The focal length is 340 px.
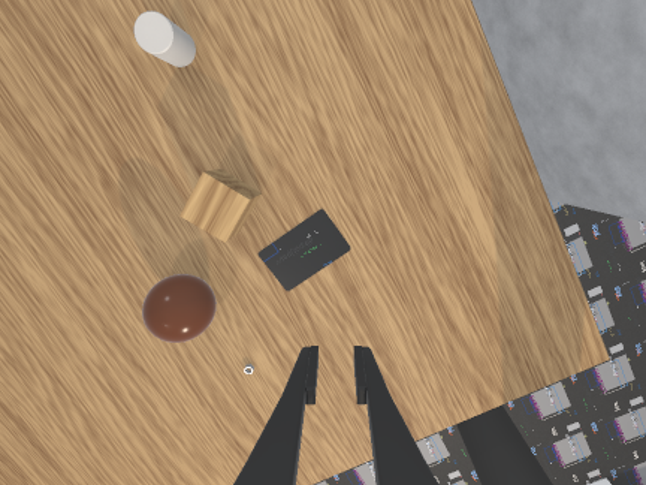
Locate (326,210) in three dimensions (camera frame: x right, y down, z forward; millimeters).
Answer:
(5, -34, 347)

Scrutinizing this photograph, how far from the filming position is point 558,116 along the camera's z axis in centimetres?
65.1

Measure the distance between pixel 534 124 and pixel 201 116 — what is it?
754 millimetres

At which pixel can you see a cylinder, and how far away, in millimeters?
(163, 39), 273 millimeters

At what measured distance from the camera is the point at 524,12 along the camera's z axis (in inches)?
23.61

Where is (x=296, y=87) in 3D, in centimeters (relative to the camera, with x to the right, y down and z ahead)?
(-2.5, -14.9, 31.8)

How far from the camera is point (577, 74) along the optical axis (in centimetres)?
55.0

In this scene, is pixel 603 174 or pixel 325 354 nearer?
pixel 325 354

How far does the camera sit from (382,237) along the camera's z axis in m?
0.35

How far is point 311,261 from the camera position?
0.36 meters

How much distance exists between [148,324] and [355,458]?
29.7 centimetres

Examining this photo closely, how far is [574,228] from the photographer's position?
102.9 centimetres

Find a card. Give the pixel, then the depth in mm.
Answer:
(304, 250), 359 mm

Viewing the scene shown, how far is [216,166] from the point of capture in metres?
0.34

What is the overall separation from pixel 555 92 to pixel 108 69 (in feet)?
2.42

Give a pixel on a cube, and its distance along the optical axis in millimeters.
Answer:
[220,204], 304 millimeters

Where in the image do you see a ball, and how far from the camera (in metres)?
[178,307], 0.317 metres

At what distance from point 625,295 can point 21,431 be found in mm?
1519

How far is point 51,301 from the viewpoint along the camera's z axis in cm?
39.2
